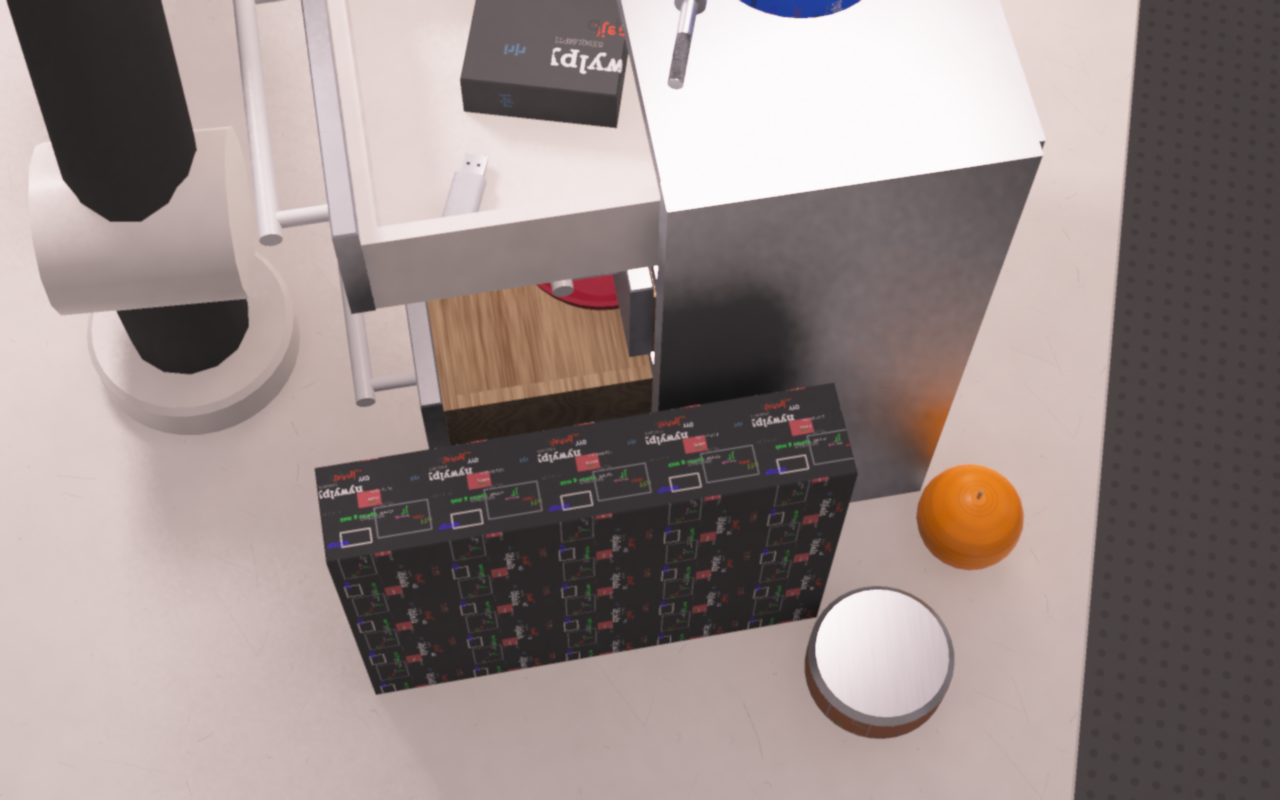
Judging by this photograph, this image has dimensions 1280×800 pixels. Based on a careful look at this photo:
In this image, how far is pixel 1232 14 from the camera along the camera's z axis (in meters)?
2.35

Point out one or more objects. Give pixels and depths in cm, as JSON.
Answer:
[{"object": "box", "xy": [588, 536], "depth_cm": 95.5}, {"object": "USB stick", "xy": [467, 186], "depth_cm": 92.1}]

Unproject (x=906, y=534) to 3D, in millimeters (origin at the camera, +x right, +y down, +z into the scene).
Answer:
(164, 83, 1165)

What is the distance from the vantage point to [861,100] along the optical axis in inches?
33.56

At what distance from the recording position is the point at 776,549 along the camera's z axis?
1022mm

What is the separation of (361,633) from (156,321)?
0.23 meters

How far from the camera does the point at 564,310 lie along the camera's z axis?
3.633 feet

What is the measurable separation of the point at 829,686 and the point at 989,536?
0.13m

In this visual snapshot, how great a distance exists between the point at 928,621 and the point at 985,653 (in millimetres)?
53

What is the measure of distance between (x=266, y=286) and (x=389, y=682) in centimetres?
27.1

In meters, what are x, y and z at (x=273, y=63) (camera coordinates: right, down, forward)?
(-0.255, -0.234, 1.315)

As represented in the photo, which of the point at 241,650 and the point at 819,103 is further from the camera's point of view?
the point at 241,650

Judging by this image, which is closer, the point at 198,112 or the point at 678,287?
the point at 678,287

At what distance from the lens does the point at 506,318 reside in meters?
1.10

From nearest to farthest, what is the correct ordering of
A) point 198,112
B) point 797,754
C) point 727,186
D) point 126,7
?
point 727,186, point 126,7, point 797,754, point 198,112

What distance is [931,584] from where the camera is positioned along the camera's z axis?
1151mm

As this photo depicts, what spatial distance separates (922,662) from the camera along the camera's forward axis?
1.09 meters

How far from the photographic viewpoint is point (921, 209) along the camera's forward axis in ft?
2.83
